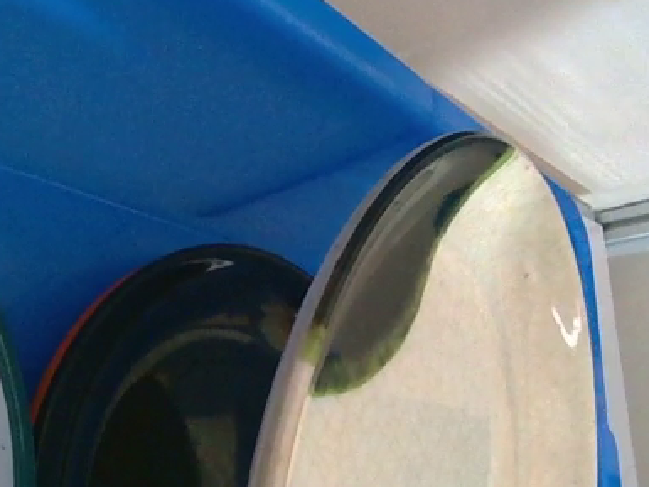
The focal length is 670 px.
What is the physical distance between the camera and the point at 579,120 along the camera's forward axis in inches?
18.54

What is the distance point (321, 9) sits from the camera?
13.4cm

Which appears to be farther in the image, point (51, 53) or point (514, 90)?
point (514, 90)

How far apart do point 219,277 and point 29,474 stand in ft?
0.261

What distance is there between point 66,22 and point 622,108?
0.419 m

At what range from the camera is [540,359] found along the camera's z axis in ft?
0.584

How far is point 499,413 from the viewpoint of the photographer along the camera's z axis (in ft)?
0.559

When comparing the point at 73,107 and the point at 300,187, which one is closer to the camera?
the point at 73,107

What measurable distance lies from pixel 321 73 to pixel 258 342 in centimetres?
9.0

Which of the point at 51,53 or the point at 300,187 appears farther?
the point at 300,187

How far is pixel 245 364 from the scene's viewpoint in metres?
0.195

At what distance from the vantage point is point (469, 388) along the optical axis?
15.9 centimetres

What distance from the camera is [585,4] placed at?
1.141 feet

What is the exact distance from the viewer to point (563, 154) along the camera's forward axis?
1.725 ft

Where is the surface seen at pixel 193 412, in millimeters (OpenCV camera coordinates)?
(-36, 47, 178)

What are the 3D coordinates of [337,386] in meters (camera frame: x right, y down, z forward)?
(0.002, 0.026, 0.118)

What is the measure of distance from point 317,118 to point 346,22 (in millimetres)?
25
